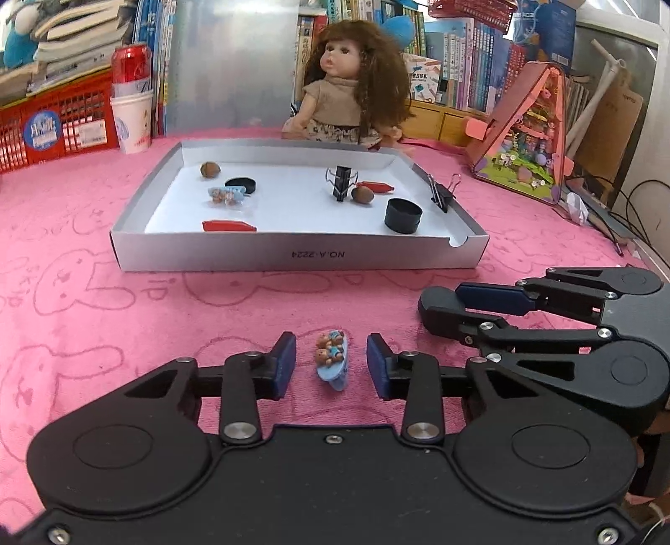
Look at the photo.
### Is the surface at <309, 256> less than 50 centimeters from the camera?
yes

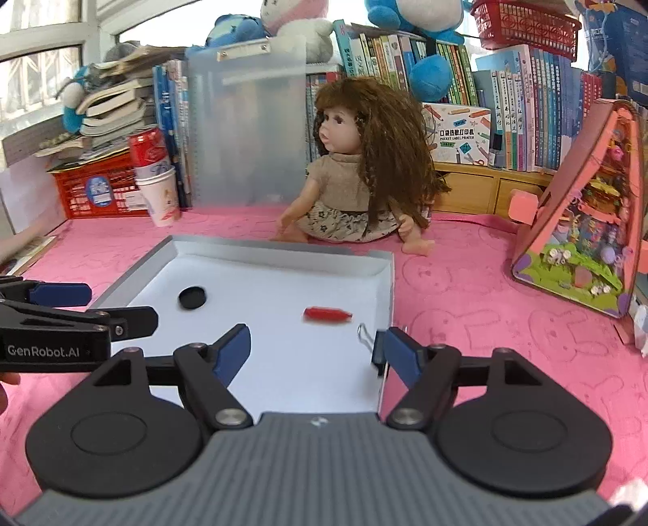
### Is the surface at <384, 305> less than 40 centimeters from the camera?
yes

